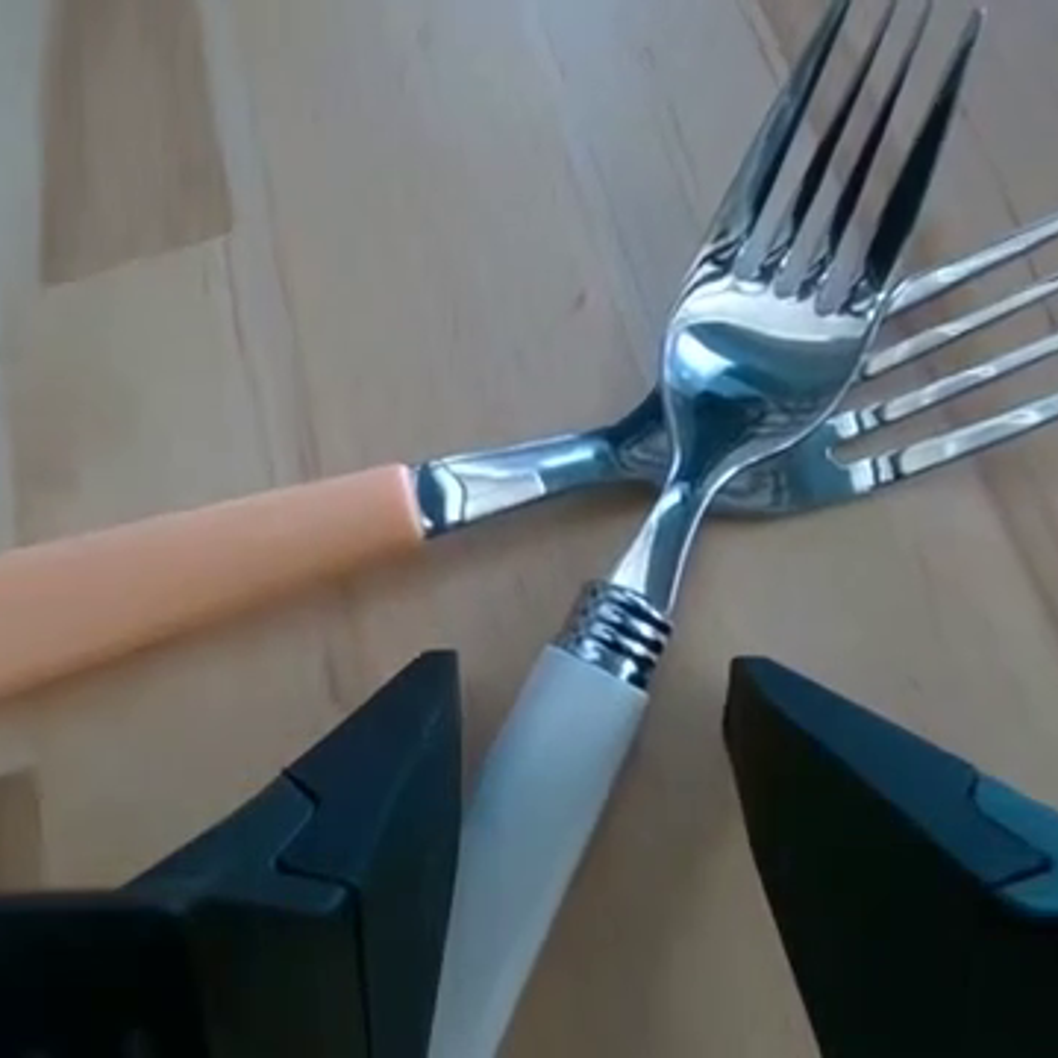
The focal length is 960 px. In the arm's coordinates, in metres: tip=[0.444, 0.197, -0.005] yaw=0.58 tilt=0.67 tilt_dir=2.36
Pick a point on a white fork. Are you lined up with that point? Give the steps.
White fork: at (574, 771)
Spot straight below the gripper: (623, 690)
Gap right in the picture ≈ -0.005 m
Gap up in the picture ≈ -0.009 m
Picture right, in the arm's axes = (cos(yaw), sin(yaw)) = (cos(0.58), sin(0.58)) = (0.836, 0.548)
Picture up, in the arm's axes = (-sin(yaw), cos(yaw)) = (-0.548, 0.836)
Move = gap right × picture right + gap up × picture up = -0.005 × (0.836, 0.548) + (-0.009) × (-0.548, 0.836) = (0.001, -0.010) m
New position = tip + move = (0.444, 0.197) + (0.001, -0.010) = (0.445, 0.187) m
Length of the move = √(0.001² + (-0.010)²) = 0.010 m
Lined up (within 0.02 m)? 0.010 < 0.02, so yes
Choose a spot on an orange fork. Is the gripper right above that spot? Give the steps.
Orange fork: at (16, 624)
Spot straight below the gripper: (623, 690)
Gap right in the picture ≈ -0.069 m
Gap up in the picture ≈ 0.007 m
Picture right, in the arm's axes = (cos(yaw), sin(yaw)) = (cos(0.58), sin(0.58)) = (0.836, 0.548)
Picture up, in the arm's axes = (-sin(yaw), cos(yaw)) = (-0.548, 0.836)
Move = gap right × picture right + gap up × picture up = -0.069 × (0.836, 0.548) + 0.007 × (-0.548, 0.836) = (-0.062, -0.032) m
New position = tip + move = (0.444, 0.197) + (-0.062, -0.032) = (0.382, 0.165) m
Length of the move = √((-0.062)² + (-0.032)²) = 0.070 m
Lined up (within 0.02 m)? 0.070 ≥ 0.02, so no
